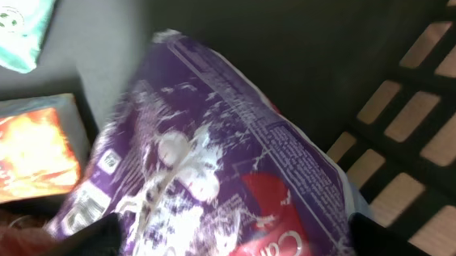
1. Moving the pale green packet at column 13, row 11 away from the photo's centre by pulling: which side is the puller on, left or right? Return JSON.
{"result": "left"}
2. For the pale green packet at column 13, row 11 to be kept by the crop, which half of the frame should be trimmed off, left or right? Return JSON.
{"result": "right"}
